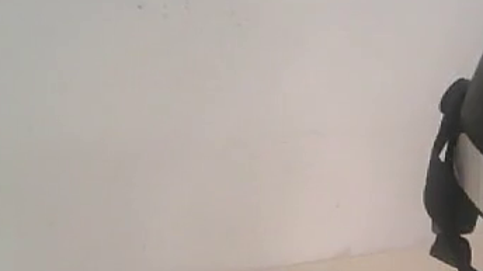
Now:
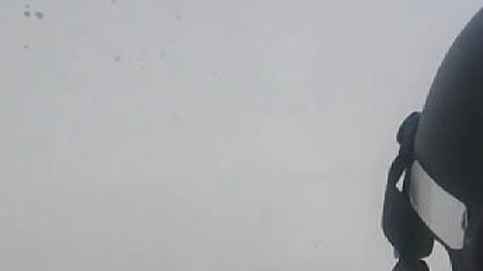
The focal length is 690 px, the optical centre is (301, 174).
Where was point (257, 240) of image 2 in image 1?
[277, 200]
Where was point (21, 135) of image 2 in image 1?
[38, 84]
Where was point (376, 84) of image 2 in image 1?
[408, 42]
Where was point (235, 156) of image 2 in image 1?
[257, 113]
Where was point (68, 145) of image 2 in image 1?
[86, 96]
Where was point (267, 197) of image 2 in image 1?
[289, 156]
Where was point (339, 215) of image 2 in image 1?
[361, 177]
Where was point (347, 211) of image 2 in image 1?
[370, 173]
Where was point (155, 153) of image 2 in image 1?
[175, 107]
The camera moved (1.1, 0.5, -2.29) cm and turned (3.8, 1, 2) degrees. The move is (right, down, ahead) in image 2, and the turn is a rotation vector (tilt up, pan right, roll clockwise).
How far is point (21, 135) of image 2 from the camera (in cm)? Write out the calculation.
Same point in image 1: (38, 84)
Lens distortion: small
With the camera's turn undone = (38, 84) rotated by (-3.8, -1, -2) degrees = (24, 139)
Disparity in y = 139 - 135 = 4 px, too small to triangulate
Estimated depth: about 60.2 cm
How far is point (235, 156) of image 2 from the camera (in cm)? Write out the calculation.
Same point in image 1: (257, 113)
Lens distortion: small
With the camera's turn undone = (257, 113) rotated by (-3.8, -1, -2) degrees = (244, 161)
Disparity in x = 244 - 235 = 9 px, too small to triangulate
Estimated depth: about 68.4 cm
